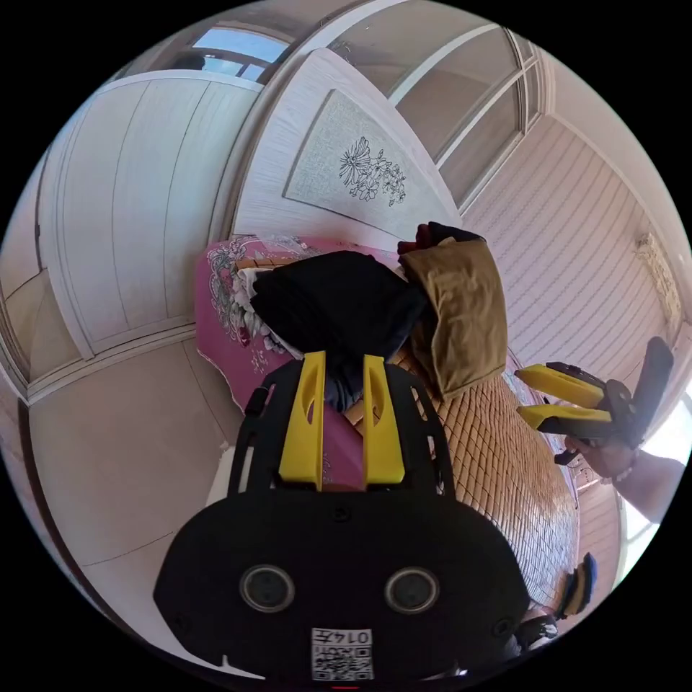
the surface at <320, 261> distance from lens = 37.3cm
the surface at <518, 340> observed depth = 163.3cm
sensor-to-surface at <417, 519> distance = 4.3cm
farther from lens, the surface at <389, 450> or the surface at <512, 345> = the surface at <512, 345>
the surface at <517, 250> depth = 138.4cm
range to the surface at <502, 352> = 43.2cm
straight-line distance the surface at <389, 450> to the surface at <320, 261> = 38.0cm
